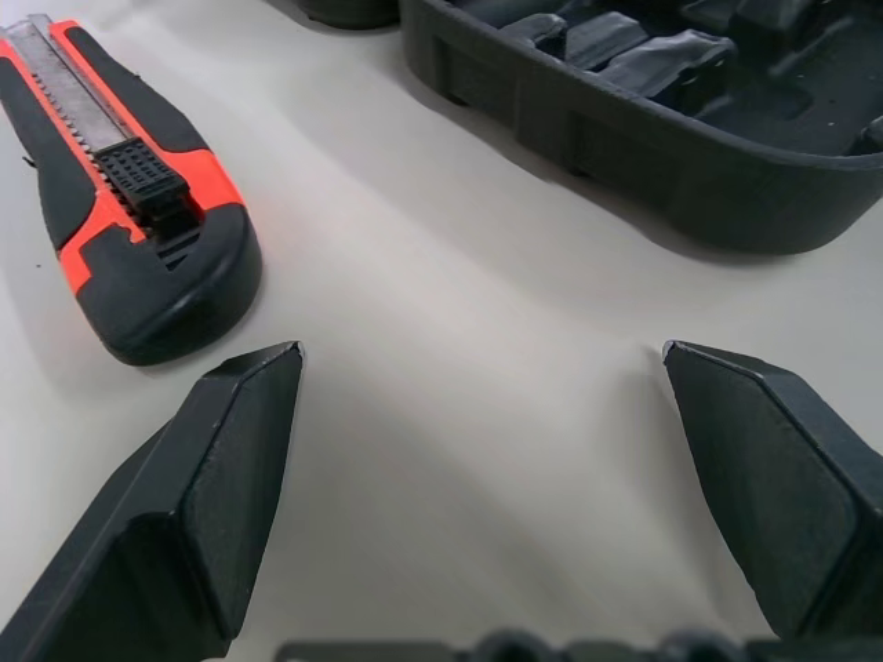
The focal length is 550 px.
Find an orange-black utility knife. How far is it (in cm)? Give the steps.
Position in the image: (152, 233)
Edges: (44, 214), (204, 141)
Size in pixels = sqrt((204 - 44)^2 + (214 - 141)^2) = 176 px
Physical size: about 3.8 cm
Distance from the camera = focal length * physical size / size in pixels = 550 * 3.8 / 176 = 11.9 cm
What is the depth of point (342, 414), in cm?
10.1
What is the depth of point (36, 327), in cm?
11.3
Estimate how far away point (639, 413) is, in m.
0.100
